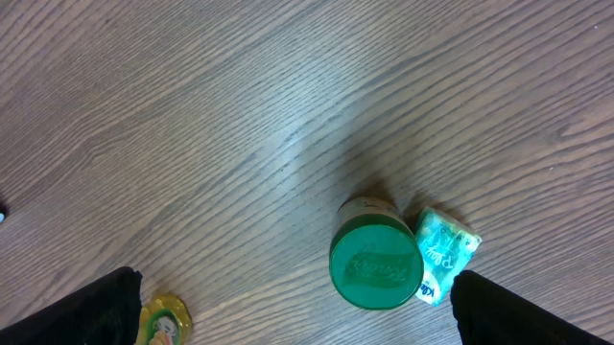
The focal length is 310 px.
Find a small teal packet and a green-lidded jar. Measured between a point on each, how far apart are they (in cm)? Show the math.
Small teal packet: at (448, 243), depth ≈ 26.4 cm
Green-lidded jar: at (376, 257), depth ≈ 21.4 cm
Offset across the image ≈ 7.3 cm
Depth offset = 26.4 − 21.4 = 5.0 cm
Total distance = √(offset across the image² + depth offset²) = √(7.3² + 5.0²) = 8.8 cm
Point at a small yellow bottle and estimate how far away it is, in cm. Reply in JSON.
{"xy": [165, 327], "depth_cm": 30.9}
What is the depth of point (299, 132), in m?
0.29
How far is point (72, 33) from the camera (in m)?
0.30
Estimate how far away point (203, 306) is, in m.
0.33
